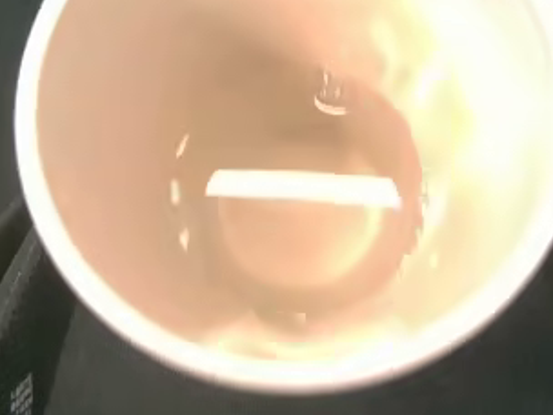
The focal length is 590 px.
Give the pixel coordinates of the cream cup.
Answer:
(304,113)

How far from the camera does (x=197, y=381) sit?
0.17m

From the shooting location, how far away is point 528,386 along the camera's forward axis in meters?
0.17

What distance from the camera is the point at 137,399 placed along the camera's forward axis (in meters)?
0.17

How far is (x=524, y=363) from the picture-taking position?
170 millimetres

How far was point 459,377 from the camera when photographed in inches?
6.71

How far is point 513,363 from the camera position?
0.559ft

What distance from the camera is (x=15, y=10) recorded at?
198 mm

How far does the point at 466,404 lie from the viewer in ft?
0.55

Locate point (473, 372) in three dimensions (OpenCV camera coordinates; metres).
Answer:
(0.057, 0.048, 0.170)
